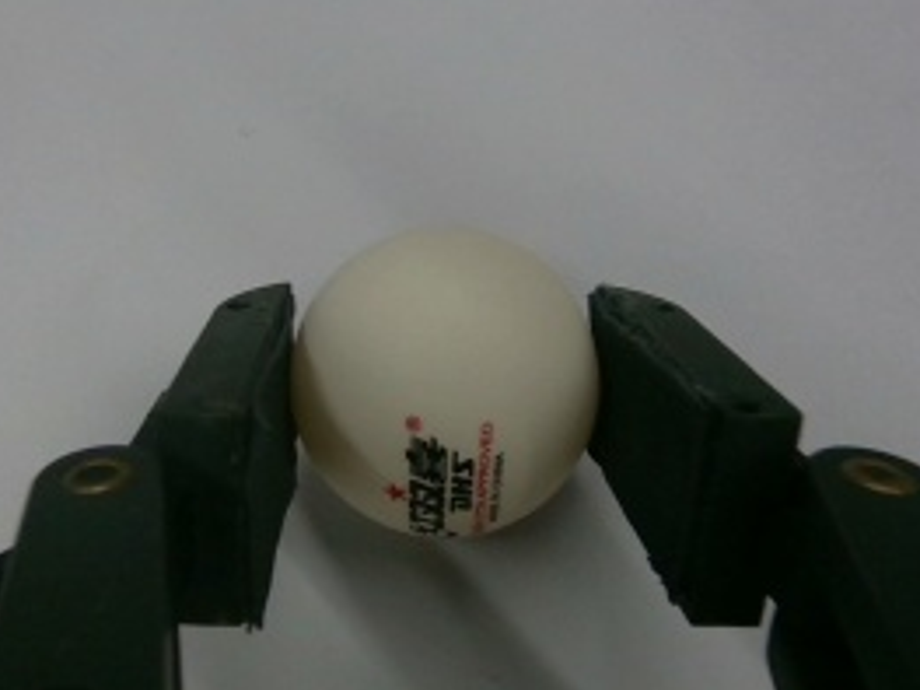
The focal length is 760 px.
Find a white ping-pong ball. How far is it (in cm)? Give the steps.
Position in the image: (446, 383)
Edges: (446, 232), (446, 534)
Span in the image = 534 - 232 = 302 px
Real span ~ 3.3 cm
Depth = focal length * real span / span in the image = 760 * 3.3 / 302 = 8.3 cm
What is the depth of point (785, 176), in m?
0.137
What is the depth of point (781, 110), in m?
0.143
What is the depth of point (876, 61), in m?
0.149
